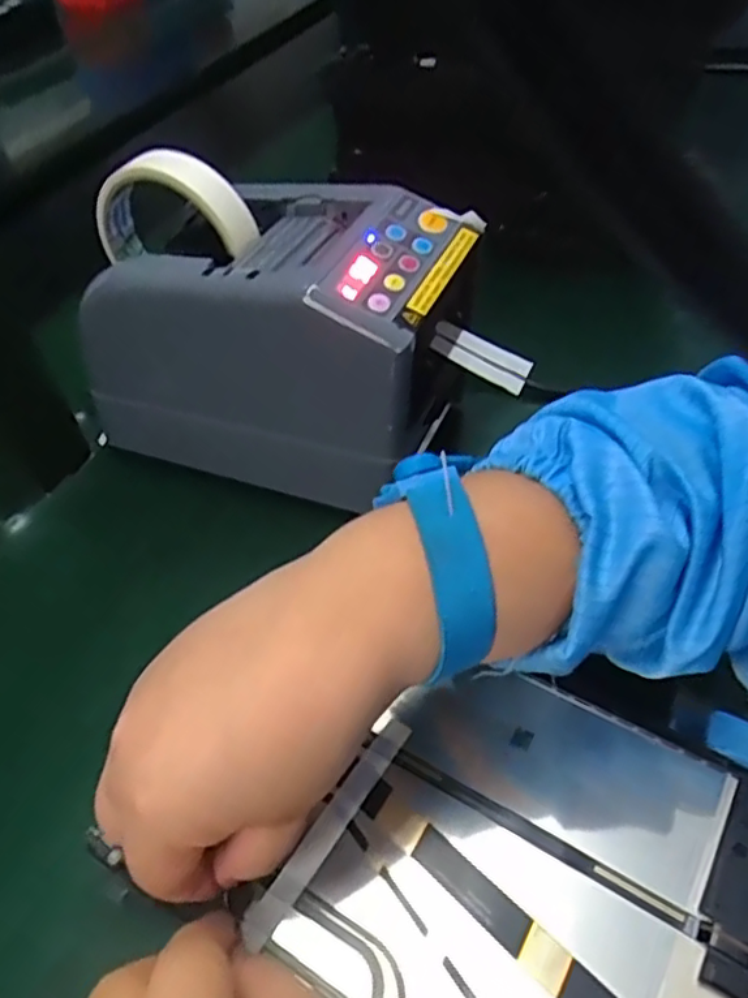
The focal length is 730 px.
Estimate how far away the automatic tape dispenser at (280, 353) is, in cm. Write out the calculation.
Endpoints: (80, 302), (457, 376)
Real size ≈ 20.9 cm
Apparent size = √((457 − 80)² + (376 − 302)²) = 384 px
Depth = focal length × real size ÷ apparent size = 730 × 20.9 ÷ 384 = 39.7 cm
